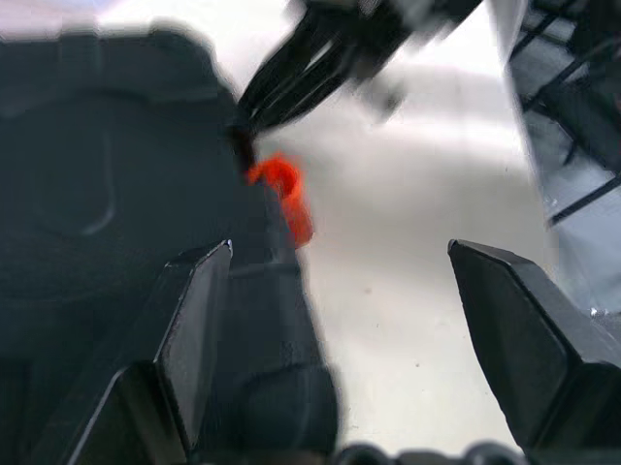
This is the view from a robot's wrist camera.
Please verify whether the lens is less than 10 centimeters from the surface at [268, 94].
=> no
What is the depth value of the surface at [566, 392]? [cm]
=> 6.2 centimeters
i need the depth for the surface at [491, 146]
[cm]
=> 29.1 centimeters
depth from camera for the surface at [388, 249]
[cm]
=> 21.0 centimeters
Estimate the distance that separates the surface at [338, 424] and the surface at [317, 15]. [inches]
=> 6.2 inches
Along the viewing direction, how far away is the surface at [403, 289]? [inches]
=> 7.7 inches
